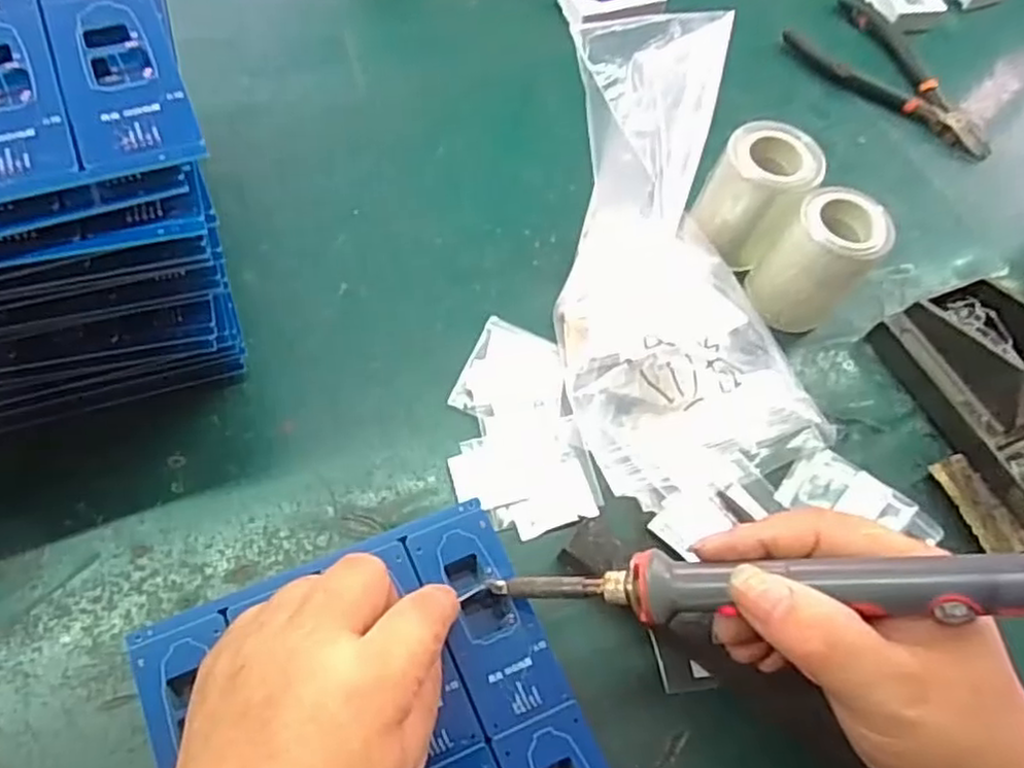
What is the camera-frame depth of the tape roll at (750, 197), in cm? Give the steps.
Edge pixels: (801, 130), (706, 242)
Actual span across the view ≈ 8.3 cm
Span in the image = sqrt((801 - 706)^2 + (242 - 130)^2) = 147 px
Focal length ≈ 720 px
Depth = focal length * actual span / span in the image = 720 * 8.3 / 147 = 40.7 cm
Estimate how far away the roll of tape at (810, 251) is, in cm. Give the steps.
Edge pixels: (879, 202), (764, 322)
Actual span across the view ≈ 9.0 cm
Span in the image = sqrt((879 - 764)^2 + (322 - 202)^2) = 166 px
Depth = focal length * actual span / span in the image = 720 * 9.0 / 166 = 39.0 cm
